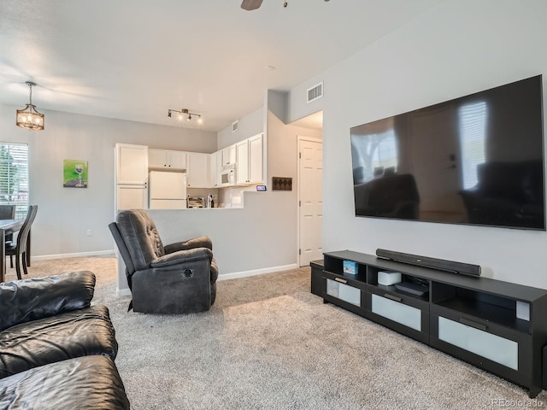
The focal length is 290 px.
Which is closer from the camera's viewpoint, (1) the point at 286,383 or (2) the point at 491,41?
(1) the point at 286,383

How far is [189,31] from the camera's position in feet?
9.55

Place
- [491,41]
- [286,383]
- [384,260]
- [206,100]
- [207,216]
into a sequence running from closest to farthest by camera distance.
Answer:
[286,383] < [491,41] < [384,260] < [207,216] < [206,100]

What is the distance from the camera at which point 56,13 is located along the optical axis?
263 cm

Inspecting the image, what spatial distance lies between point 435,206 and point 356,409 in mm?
1689

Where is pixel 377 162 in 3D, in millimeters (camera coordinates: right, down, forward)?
(1056, -430, 2947)

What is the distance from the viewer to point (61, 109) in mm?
5504

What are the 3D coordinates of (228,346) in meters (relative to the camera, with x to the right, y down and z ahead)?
(-0.35, 1.11, 2.27)

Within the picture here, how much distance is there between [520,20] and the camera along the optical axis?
2.05 metres

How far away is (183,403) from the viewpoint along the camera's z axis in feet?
5.33

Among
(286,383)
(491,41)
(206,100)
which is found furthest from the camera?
(206,100)

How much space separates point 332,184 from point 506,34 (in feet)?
6.94

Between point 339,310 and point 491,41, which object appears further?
point 339,310

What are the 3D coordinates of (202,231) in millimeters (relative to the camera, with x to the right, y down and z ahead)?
(-978, 373, 4020)

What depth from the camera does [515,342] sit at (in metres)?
1.74

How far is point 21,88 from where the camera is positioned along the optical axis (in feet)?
14.5

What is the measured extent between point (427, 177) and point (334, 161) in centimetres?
136

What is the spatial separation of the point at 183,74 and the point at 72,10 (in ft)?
4.78

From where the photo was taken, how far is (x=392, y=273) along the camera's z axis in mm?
2660

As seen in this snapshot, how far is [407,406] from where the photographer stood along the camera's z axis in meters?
1.60

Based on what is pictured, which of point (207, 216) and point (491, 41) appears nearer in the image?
point (491, 41)

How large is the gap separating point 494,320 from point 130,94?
5.28m

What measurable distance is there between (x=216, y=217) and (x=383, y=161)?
236 cm
